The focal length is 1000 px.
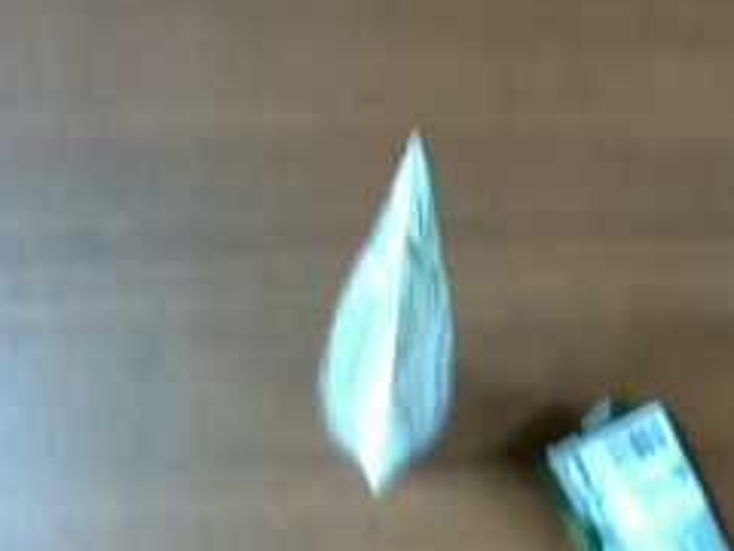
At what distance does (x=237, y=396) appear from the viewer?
1.390 feet

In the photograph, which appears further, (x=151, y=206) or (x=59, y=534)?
(x=151, y=206)

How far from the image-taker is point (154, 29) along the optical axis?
462 mm

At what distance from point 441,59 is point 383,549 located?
0.707ft

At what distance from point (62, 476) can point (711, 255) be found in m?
0.283

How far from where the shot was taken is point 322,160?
1.465 ft

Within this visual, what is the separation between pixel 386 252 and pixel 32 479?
23.2cm

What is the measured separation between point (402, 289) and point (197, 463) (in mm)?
205

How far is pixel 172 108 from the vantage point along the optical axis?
0.453m

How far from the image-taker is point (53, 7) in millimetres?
465

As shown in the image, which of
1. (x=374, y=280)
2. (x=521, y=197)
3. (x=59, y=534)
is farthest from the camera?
(x=521, y=197)

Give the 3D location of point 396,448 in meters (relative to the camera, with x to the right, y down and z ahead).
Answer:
(0.008, 0.042, 0.246)

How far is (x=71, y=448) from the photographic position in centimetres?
42.0

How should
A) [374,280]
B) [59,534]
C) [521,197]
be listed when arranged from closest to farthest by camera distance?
[374,280], [59,534], [521,197]

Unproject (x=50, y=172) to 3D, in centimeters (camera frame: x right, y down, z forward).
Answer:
(-12.4, -4.1, 44.7)

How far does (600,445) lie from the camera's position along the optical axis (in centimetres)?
38.4

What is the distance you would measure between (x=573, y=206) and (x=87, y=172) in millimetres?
203

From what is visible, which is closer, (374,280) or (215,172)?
(374,280)

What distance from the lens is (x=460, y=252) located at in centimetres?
43.5

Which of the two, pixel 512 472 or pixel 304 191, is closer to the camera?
pixel 512 472

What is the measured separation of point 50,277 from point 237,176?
83mm

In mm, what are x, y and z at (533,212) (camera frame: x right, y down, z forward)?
(74, -28, 439)

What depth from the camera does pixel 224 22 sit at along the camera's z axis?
462mm
